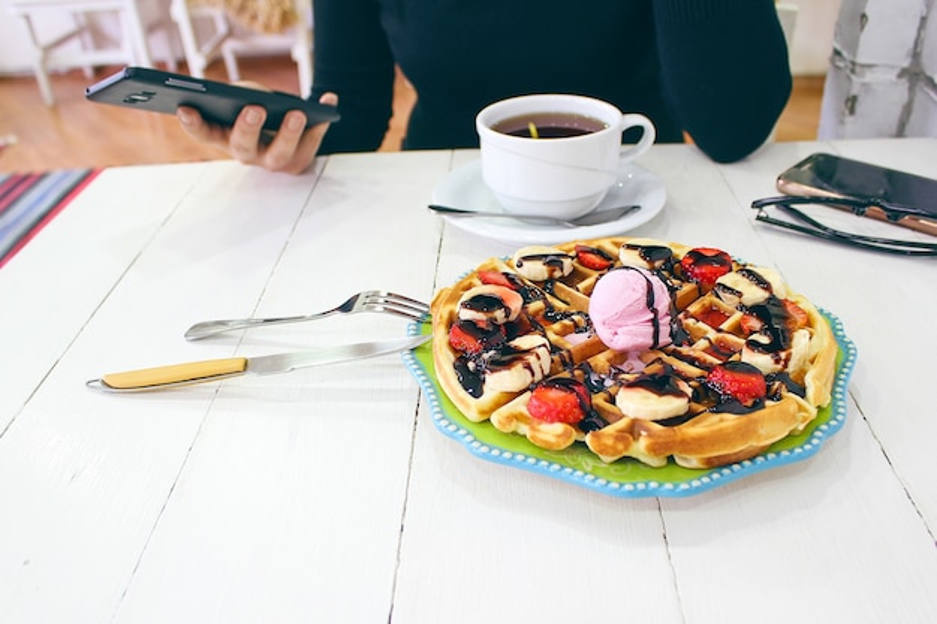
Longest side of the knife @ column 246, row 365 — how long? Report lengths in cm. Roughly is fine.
Approximately 19 cm.
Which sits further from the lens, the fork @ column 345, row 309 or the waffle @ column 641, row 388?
The fork is the more distant one.
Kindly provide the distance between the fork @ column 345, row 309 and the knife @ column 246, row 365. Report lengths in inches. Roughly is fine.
Best guess: 3 in.
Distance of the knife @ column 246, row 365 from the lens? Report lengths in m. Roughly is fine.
I'd estimate 0.58 m.
